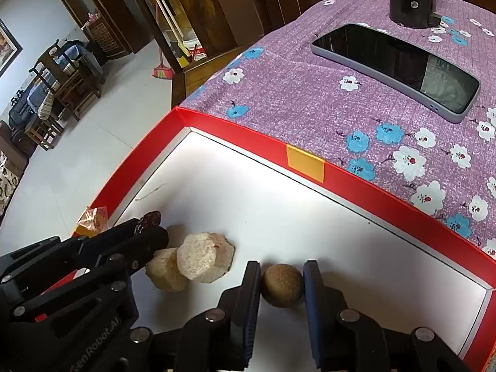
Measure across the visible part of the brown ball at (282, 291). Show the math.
Real size: about 2.1 cm
Edges: (282, 263), (282, 308)
Size in the image = 308 - 263 = 45 px
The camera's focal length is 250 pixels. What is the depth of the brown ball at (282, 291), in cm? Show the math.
Distance from the camera = focal length * real size / size in the image = 250 * 2.1 / 45 = 11.7 cm
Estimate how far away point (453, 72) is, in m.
0.161
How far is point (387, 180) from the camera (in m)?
0.144
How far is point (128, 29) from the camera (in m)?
2.193
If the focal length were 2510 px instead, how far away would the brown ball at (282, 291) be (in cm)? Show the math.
Distance from the camera = focal length * real size / size in the image = 2510 * 2.1 / 45 = 117.1 cm
